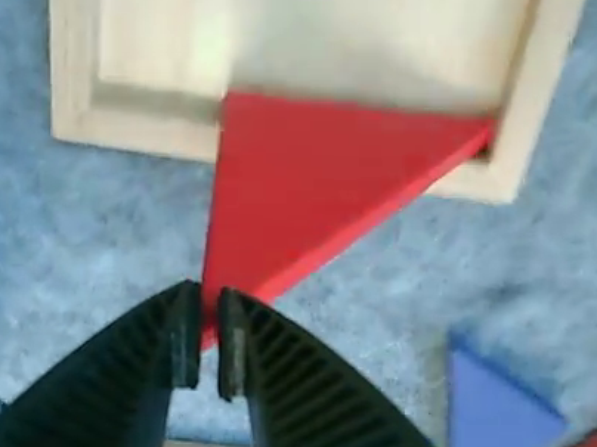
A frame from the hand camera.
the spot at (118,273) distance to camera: 19.6 centimetres
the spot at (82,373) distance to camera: 9.5 centimetres
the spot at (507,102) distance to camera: 16.5 centimetres
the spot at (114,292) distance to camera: 19.9 centimetres
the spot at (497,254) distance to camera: 19.0 centimetres
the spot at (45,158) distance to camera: 17.8 centimetres
